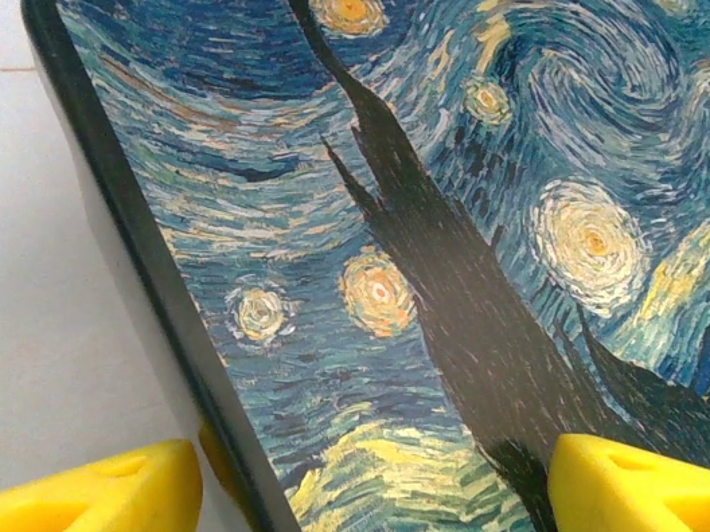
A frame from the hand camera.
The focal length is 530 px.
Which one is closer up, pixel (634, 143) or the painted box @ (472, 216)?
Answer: The painted box @ (472, 216) sits closer.
